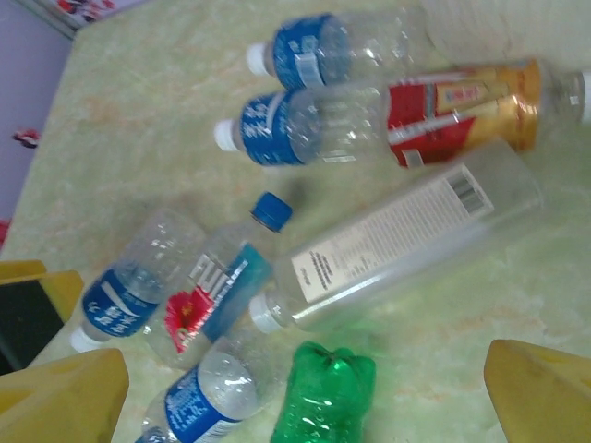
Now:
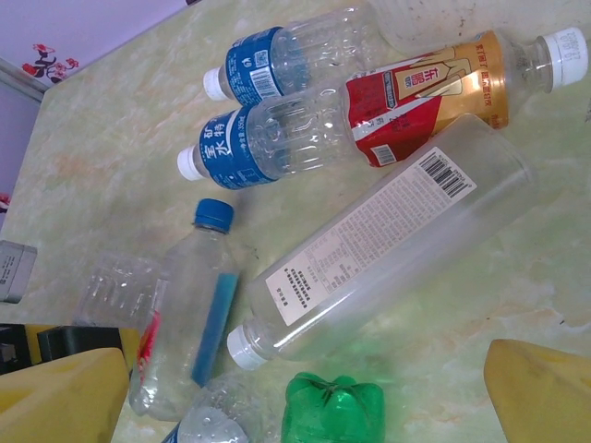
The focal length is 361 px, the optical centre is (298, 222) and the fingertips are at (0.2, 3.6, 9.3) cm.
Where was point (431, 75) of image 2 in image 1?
[471, 94]
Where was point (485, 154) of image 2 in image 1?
[507, 180]
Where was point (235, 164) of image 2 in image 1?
[273, 146]
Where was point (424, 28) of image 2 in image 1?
[471, 41]
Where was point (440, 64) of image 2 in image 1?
[481, 85]
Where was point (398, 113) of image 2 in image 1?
[433, 125]
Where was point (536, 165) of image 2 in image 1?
[552, 191]
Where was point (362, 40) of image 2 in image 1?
[408, 40]
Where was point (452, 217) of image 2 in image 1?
[467, 231]
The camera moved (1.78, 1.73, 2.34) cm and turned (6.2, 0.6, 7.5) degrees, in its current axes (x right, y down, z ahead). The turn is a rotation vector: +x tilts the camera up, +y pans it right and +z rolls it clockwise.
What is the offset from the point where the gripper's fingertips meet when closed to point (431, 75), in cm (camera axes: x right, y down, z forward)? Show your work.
In image 1: (471, 94)
Lens distortion: small
Without the rotation = (471, 94) rotated by (-6.2, -0.6, -7.5) degrees = (446, 117)
Disparity in y = 117 - 75 = 42 px
Pixels from centre = 117 - 222 = -105 px
Depth = (focal length × move down - pixels from centre × move ahead) / disparity = (361 × 1.73 - (-105) × 2.34) / 42 = (624.53 - (-245.7)) / 42 = 870.23 / 42 = 20.7 cm
Right of the camera = (x - centre x) × depth / focal length = (431 - 298) × 20.7 / 361 = 7.6 cm
Down from the camera = (y - centre y) × depth / focal length = (75 - 222) × 20.7 / 361 = -8.4 cm
Offset = (right, down, depth) - fingertips = (7.6, -8.4, 20.7) - (0.2, 3.6, 9.3) = (7.4, -12.0, 11.4) cm
Between the fingers? no
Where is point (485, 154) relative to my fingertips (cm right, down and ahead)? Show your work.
In image 1: (507, 180)
Lens distortion: small
Without the rotation = (507, 180) rotated by (-6.2, -0.6, -7.5) degrees = (495, 193)
Disparity in y = 193 - 154 = 39 px
Pixels from centre = 193 - 222 = -29 px
Depth = (focal length × move down - pixels from centre × move ahead) / disparity = (361 × 1.73 - (-29) × 2.34) / 39 = (624.53 - (-67.86)) / 39 = 692.39 / 39 = 17.8 cm
Right of the camera = (x - centre x) × depth / focal length = (485 - 298) × 17.8 / 361 = 9.2 cm
Down from the camera = (y - centre y) × depth / focal length = (154 - 222) × 17.8 / 361 = -3.4 cm
Offset = (right, down, depth) - fingertips = (9.2, -3.4, 17.8) - (0.2, 3.6, 9.3) = (9.0, -7.0, 8.5) cm
Between the fingers? no
